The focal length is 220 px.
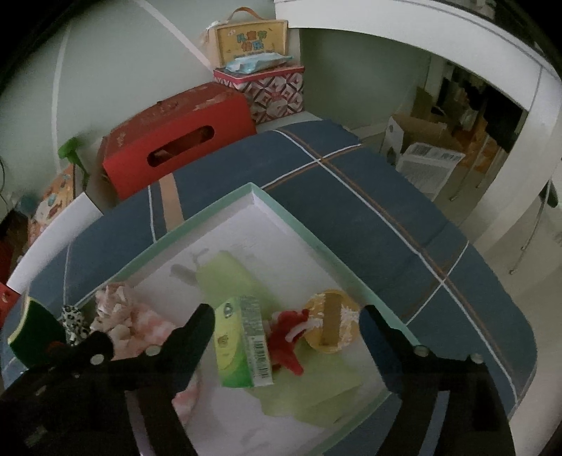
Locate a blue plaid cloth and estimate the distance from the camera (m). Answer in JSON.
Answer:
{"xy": [369, 196], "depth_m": 0.244}

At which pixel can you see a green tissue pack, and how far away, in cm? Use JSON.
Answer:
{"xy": [242, 344], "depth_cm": 12.7}

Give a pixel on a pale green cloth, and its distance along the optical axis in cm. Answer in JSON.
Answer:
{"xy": [309, 389], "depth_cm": 14.5}

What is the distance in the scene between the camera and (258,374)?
0.119m

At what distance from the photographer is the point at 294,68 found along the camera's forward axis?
1.385 feet

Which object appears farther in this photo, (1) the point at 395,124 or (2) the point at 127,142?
(1) the point at 395,124

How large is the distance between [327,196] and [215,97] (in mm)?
373

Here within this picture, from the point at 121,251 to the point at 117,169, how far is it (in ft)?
0.717

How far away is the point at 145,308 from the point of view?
0.547 ft

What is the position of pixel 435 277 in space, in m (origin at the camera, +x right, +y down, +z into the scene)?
(0.157, 0.031, 0.184)

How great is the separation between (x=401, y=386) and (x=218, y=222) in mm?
226

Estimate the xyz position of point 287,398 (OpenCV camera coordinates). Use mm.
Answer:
(3, 120, 142)

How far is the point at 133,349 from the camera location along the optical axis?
0.448 feet

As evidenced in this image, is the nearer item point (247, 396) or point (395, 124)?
point (247, 396)

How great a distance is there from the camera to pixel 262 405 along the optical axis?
0.143m

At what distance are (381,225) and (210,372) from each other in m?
0.226

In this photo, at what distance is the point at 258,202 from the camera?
238 millimetres

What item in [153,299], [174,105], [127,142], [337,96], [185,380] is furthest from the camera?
[337,96]

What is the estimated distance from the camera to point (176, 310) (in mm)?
188

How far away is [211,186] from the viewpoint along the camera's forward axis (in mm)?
277
